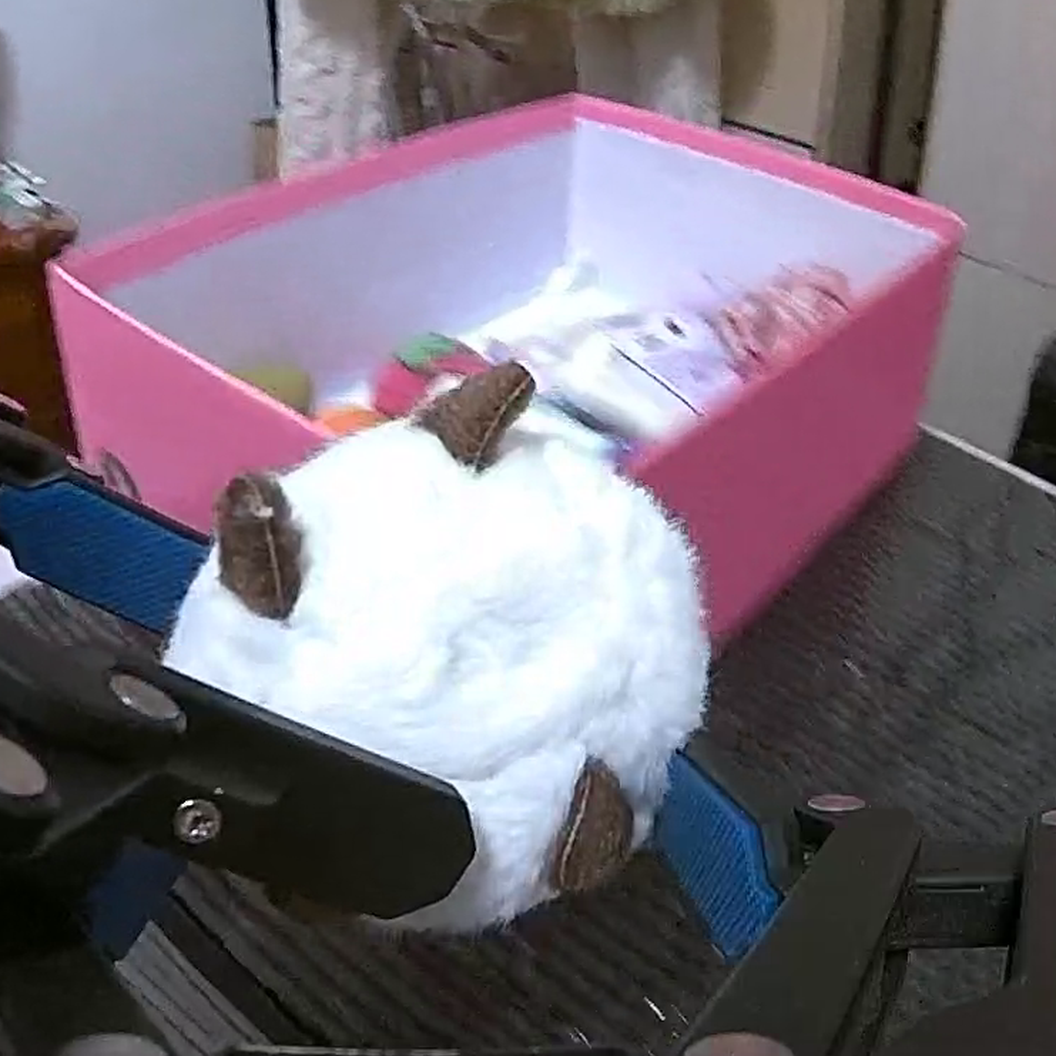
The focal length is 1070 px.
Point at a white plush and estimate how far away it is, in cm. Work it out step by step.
Pixel: (505, 624)
Edges: (307, 462), (642, 845)
Apparent size = √((642 - 307)² + (845 - 462)²) = 509 px
Actual size ≈ 6.7 cm
Depth = focal length × actual size / apparent size = 1070 × 6.7 / 509 = 14.1 cm
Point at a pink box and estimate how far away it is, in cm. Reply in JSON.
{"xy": [441, 233], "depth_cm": 45.7}
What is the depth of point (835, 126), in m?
1.156
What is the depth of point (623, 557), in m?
0.133
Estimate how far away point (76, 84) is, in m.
1.350
